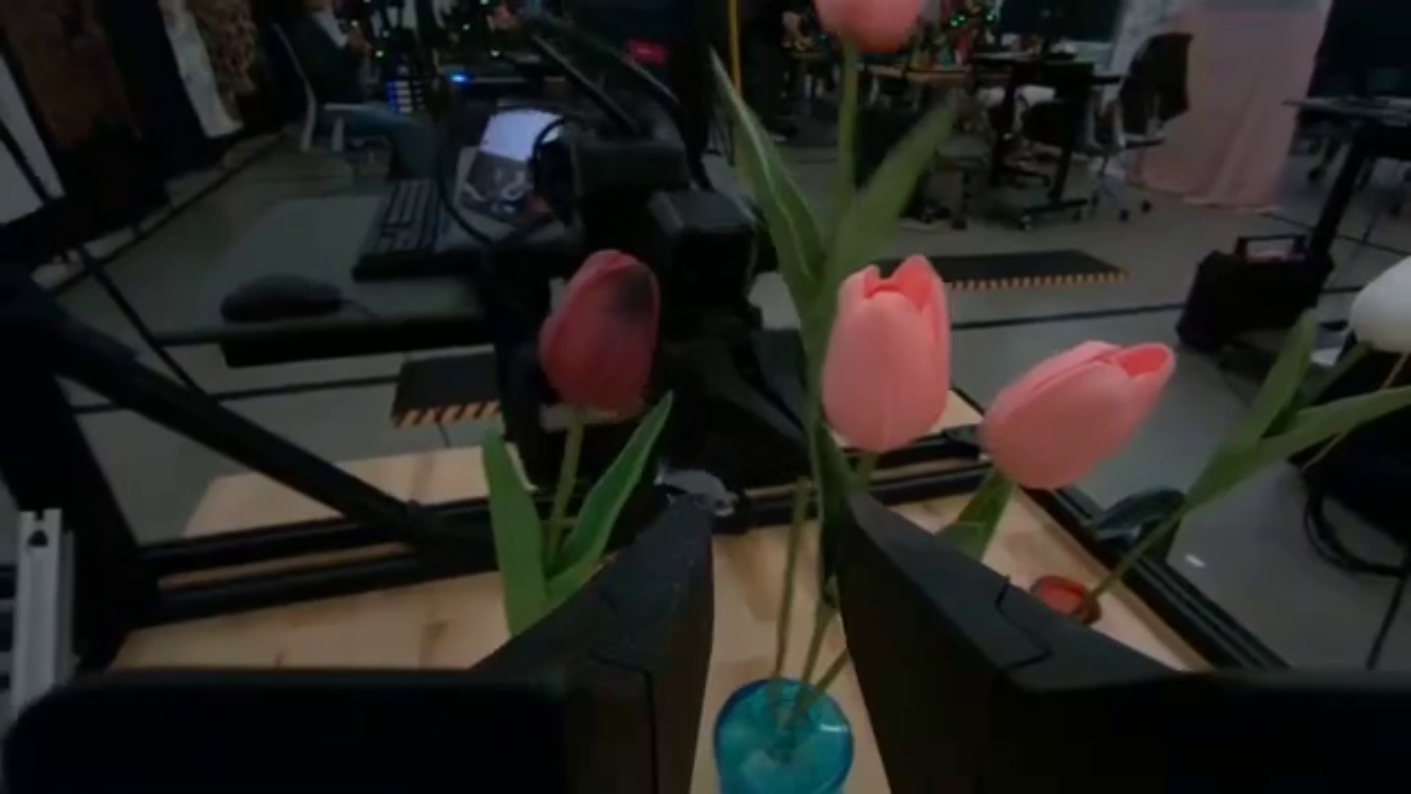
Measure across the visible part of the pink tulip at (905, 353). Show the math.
True span ≈ 3.1 cm
Opposite edges: (827, 353), (949, 353)
Apparent span = 949 − 827 = 122 px
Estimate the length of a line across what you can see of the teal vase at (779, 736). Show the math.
True span ≈ 6.6 cm
Opposite edges: (715, 736), (852, 736)
Apparent span = 852 − 715 = 137 px
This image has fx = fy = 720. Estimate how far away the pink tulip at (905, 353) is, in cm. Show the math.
Depth = focal length × true span ÷ apparent span = 720 × 3.1 ÷ 122 = 18.3 cm
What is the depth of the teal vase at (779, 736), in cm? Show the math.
Depth = focal length × true span ÷ apparent span = 720 × 6.6 ÷ 137 = 34.7 cm
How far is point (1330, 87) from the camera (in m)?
2.351
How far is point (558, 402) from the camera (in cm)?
29.9
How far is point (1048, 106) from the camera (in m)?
4.316
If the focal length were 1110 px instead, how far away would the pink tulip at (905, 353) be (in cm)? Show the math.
Depth = focal length × true span ÷ apparent span = 1110 × 3.1 ÷ 122 = 28.2 cm
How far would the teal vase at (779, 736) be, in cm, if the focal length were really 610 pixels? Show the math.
Depth = focal length × true span ÷ apparent span = 610 × 6.6 ÷ 137 = 29.4 cm
